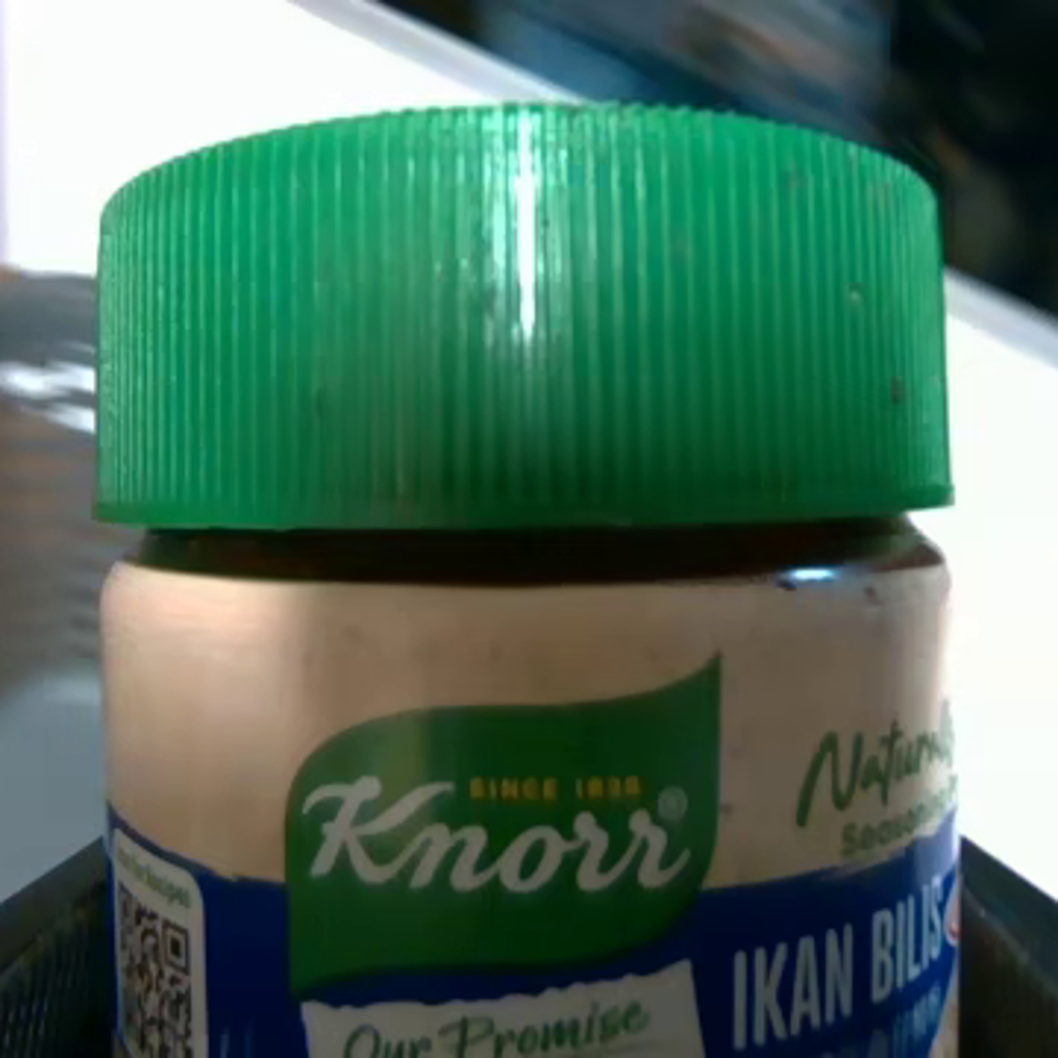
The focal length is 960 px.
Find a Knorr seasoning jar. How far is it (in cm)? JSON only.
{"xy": [524, 368], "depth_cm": 5.9}
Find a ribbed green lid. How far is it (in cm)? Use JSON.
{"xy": [492, 318], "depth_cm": 5.9}
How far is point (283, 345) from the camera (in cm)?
6.2
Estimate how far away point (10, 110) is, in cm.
61.8
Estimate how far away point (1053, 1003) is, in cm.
6.3
